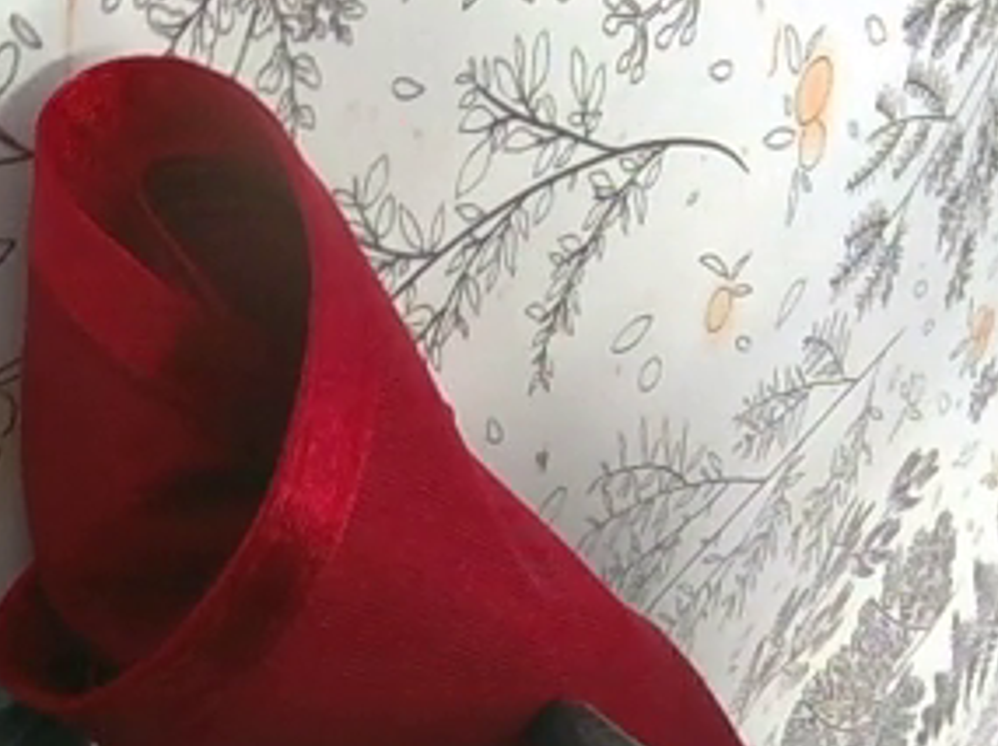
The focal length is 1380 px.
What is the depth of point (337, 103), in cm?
15.5
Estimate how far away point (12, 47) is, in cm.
12.2
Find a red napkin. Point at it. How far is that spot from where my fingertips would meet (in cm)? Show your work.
Where the fingertips would meet: pixel (303, 725), depth ≈ 14.9 cm
Red napkin: pixel (285, 600), depth ≈ 12.7 cm
Forward = object depth - fingertip depth = 12.7 - 14.9 = -2.2 cm
Right of the fingertips ≈ -0.1 cm
Down from the fingertips ≈ -1.4 cm
Straight-line distance = √(forward² + right² + down²) = √((-2.2)² + (-0.1)² + (-1.4)²) = 2.6 cm
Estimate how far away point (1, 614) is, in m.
0.140
